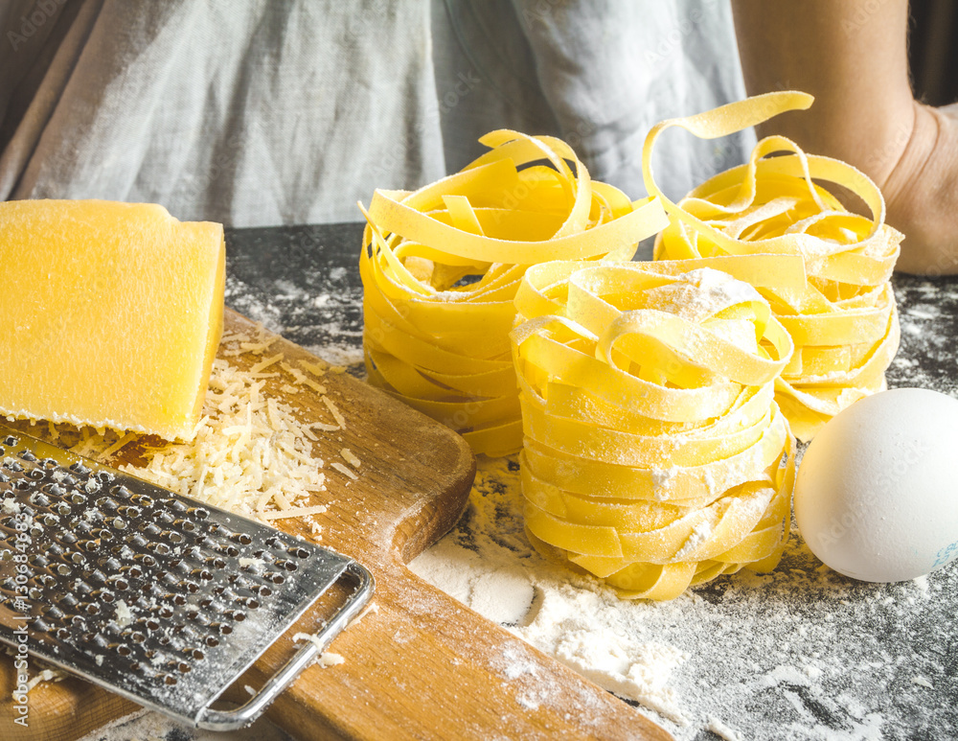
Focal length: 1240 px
Please tell me the depth of the grated cheese pile @ (242, 451) as seen from the camera. Answer in cm.
34.4 centimetres.

Along the viewing direction, how far away is point (714, 412), in cm?
30.2 centimetres.

From where this photo was taken, how far away is point (388, 499), in cm?
33.4 centimetres.

i need the depth for point (112, 17)
Answer in cm.
49.2 centimetres.

